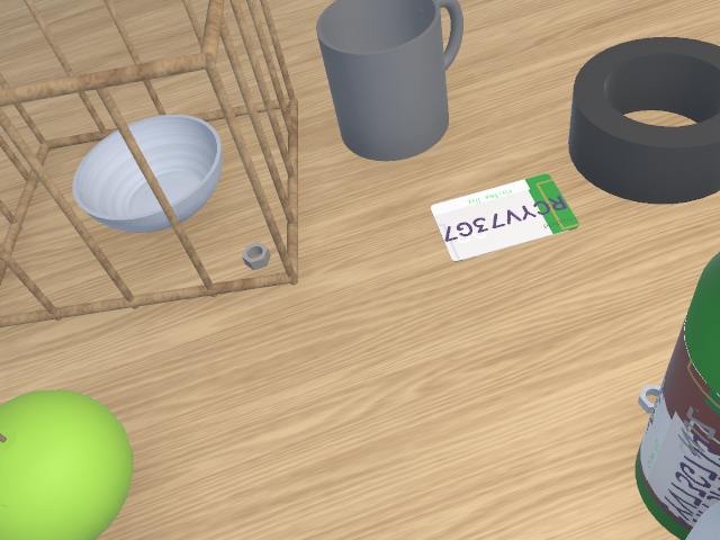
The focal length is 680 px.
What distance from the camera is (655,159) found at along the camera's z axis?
0.412 m

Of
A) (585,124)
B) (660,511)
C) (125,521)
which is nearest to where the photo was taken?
(660,511)

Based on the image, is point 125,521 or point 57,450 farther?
point 125,521

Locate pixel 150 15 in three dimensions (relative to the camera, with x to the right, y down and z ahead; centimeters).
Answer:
(-22.0, -26.7, 71.2)

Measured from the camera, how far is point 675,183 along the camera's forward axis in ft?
1.390

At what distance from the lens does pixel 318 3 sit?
2.196ft

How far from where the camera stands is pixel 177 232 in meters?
0.402

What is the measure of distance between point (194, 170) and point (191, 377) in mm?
186

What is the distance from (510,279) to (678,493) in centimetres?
16.6

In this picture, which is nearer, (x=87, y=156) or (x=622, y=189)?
(x=622, y=189)

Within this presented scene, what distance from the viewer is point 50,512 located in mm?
308

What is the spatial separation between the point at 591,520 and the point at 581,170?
23.8cm

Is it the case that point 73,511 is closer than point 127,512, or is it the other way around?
point 73,511

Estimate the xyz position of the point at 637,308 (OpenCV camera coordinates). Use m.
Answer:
(0.161, 0.022, 0.393)

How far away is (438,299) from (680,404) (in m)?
0.183

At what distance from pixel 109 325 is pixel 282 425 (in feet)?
0.490

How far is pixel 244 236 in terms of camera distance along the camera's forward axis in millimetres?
483

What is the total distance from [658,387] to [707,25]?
34.6cm

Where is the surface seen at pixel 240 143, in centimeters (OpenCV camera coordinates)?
(-6.3, -6.6, 35.4)

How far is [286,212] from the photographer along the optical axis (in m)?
0.461

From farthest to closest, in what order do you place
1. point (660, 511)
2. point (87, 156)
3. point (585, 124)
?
point (87, 156) → point (585, 124) → point (660, 511)

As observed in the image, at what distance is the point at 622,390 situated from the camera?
36.3 centimetres

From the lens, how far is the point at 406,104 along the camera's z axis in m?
0.470
